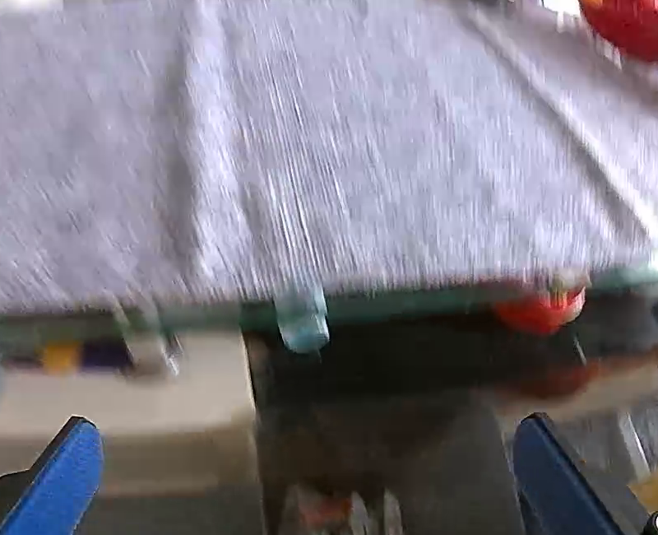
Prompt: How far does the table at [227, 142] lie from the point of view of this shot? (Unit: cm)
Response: 30.8

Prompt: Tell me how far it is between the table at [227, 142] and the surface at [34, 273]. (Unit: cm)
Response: 14.4

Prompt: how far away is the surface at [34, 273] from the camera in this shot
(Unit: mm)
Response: 223

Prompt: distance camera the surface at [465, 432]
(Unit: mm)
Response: 376

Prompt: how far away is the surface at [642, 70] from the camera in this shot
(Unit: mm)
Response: 566

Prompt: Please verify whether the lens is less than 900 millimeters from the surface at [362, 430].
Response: Yes.

